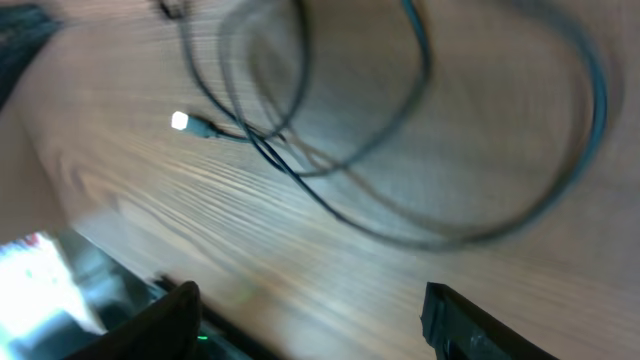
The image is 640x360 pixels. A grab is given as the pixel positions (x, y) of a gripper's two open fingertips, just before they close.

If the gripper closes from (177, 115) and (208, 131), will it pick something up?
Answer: No

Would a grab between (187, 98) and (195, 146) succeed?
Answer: Yes

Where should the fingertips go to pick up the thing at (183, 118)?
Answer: [[189, 103], [196, 142]]

